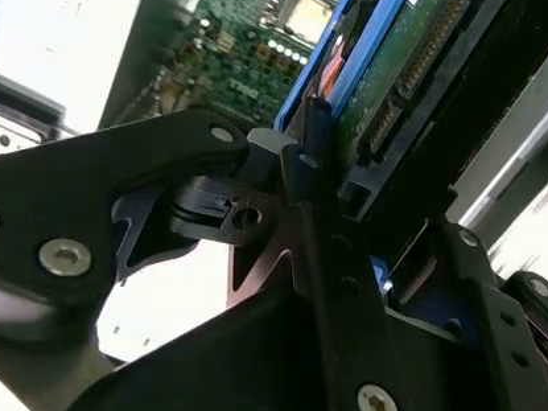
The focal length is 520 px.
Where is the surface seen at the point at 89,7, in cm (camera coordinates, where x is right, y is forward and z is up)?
(-10.2, 29.4, 11.0)

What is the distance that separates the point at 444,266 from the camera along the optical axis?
114 millimetres

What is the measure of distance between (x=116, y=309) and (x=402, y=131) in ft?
1.942

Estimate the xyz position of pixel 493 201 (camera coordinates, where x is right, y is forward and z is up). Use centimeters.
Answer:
(13.6, 31.5, 0.2)

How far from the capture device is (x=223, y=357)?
7.1 cm

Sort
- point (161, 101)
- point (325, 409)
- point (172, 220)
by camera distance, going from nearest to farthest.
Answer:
point (325, 409)
point (172, 220)
point (161, 101)

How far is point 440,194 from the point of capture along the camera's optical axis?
0.121 metres

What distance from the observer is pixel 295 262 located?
0.089 meters

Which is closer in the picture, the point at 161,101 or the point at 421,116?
the point at 421,116

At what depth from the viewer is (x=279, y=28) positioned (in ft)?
1.372

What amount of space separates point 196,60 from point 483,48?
37.4 centimetres

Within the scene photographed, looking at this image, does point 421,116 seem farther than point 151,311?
No

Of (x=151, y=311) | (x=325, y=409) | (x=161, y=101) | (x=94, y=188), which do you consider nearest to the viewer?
(x=325, y=409)

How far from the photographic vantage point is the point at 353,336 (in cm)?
7.3

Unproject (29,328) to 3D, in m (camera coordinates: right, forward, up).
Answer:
(-0.030, 0.068, -0.015)

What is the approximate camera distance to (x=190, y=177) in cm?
10.5

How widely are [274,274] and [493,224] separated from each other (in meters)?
0.264

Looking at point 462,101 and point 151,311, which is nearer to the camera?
point 462,101

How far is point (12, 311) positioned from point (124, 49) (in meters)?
0.270

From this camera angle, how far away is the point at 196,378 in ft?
0.218

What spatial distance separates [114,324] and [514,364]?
2.094 ft

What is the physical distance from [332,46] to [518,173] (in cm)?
17.3

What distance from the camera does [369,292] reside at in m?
0.083
